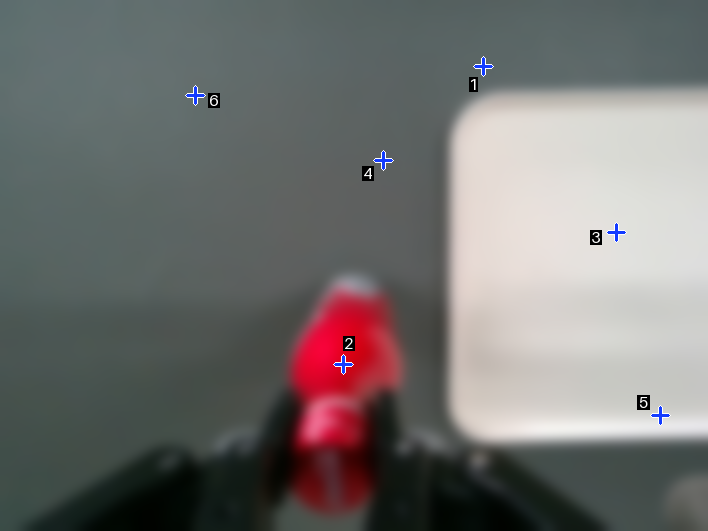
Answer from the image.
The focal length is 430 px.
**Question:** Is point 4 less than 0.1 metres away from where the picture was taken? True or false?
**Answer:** False

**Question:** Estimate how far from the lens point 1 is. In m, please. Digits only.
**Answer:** 0.310

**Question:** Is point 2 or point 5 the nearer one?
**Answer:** point 2

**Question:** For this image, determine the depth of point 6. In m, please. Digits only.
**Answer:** 0.314

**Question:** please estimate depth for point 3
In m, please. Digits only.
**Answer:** 0.328

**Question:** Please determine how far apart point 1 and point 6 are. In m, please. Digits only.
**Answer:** 0.214

